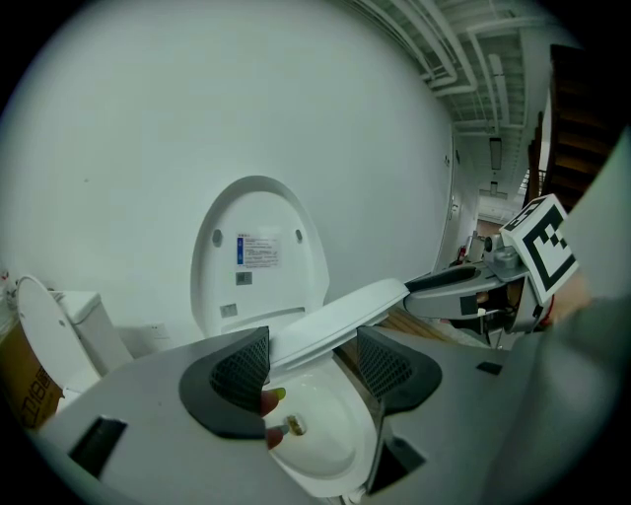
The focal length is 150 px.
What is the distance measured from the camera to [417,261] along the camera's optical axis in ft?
4.233

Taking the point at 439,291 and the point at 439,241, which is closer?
the point at 439,291

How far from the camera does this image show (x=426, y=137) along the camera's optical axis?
934 mm

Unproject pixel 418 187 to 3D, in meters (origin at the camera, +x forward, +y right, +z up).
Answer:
(0.997, 0.838, 0.527)

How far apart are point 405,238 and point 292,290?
0.985 meters

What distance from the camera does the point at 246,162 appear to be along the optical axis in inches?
17.27

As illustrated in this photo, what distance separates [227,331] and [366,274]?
797 millimetres

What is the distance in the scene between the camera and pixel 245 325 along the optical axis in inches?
17.04

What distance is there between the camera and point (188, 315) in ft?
1.510

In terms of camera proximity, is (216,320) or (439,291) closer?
(439,291)

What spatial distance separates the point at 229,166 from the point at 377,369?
0.588 metres

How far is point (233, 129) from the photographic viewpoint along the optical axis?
15.02 inches

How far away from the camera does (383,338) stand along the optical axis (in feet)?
0.218

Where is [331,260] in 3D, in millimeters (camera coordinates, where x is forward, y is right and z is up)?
(735, 88, -37)

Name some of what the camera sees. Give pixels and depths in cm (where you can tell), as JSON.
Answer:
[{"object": "white ceramic bowl", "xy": [330, 460]}, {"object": "white plastic toilet seat", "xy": [345, 314], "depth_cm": 9.8}]

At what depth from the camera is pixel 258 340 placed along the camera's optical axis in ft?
0.244

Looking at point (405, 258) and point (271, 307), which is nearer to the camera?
point (271, 307)

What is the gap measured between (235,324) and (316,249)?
372mm
